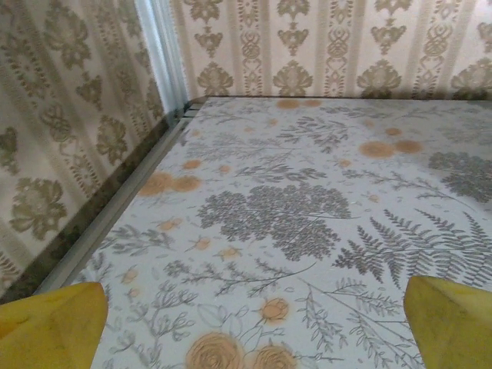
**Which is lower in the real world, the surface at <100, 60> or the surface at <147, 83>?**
the surface at <147, 83>

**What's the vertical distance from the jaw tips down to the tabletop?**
about 13.3 centimeters

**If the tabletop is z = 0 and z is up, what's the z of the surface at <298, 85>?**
about 1.6 centimeters

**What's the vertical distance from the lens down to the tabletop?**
about 21.9 centimeters

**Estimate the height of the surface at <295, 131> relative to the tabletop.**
about 0.0 centimeters

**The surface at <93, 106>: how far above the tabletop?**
about 7.1 centimeters

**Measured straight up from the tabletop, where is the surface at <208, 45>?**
about 8.7 centimeters

